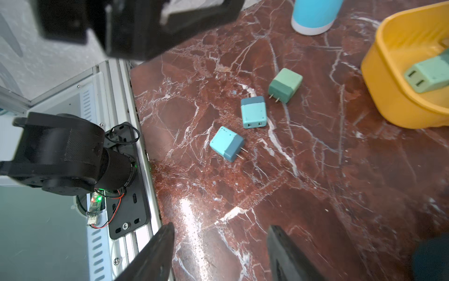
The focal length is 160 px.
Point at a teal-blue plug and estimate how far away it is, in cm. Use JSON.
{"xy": [226, 142], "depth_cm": 25.8}
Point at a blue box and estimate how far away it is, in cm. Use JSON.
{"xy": [253, 107], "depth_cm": 27.0}
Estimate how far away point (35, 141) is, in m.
0.166
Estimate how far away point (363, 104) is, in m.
0.263
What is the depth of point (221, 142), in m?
0.260
